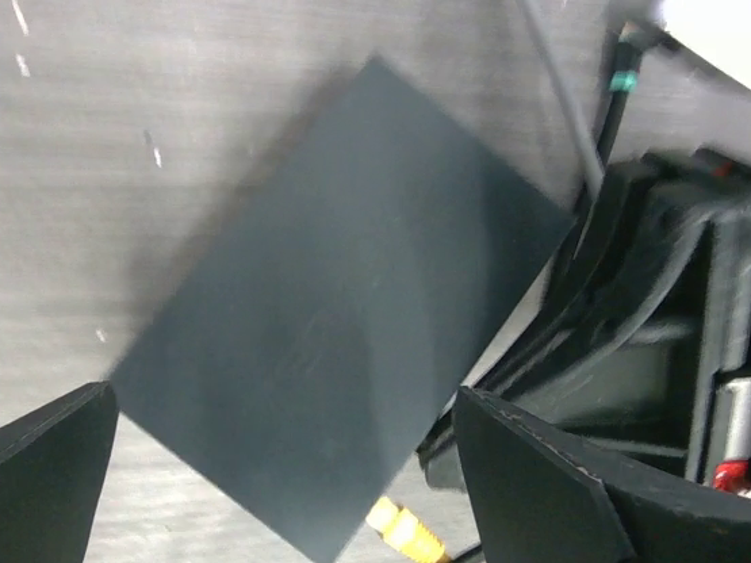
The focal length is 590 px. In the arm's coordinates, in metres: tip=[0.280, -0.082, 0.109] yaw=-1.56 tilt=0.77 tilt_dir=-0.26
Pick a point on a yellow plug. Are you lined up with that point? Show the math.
Yellow plug: at (391, 520)
Where the gripper would land if lowered vertically: (249, 364)
Gap right in the image: about 0.052 m
Gap up in the image: about -0.061 m
Image right, in the arm's axes = (cos(yaw), sin(yaw)) = (cos(-1.56), sin(-1.56)) = (0.011, -1.000)
Image up, in the arm's axes = (-sin(yaw), cos(yaw)) = (1.000, 0.011)
Move = gap right * image right + gap up * image up = 0.052 * (0.011, -1.000) + (-0.061) * (1.000, 0.011) = (-0.060, -0.053) m
Target = tip + move = (0.280, -0.082) + (-0.060, -0.053) = (0.220, -0.135) m
Length of the move = sqrt((-0.060)^2 + (-0.053)^2) = 0.080 m
Lined up (within 0.02 m)? 0.080 >= 0.02, so no
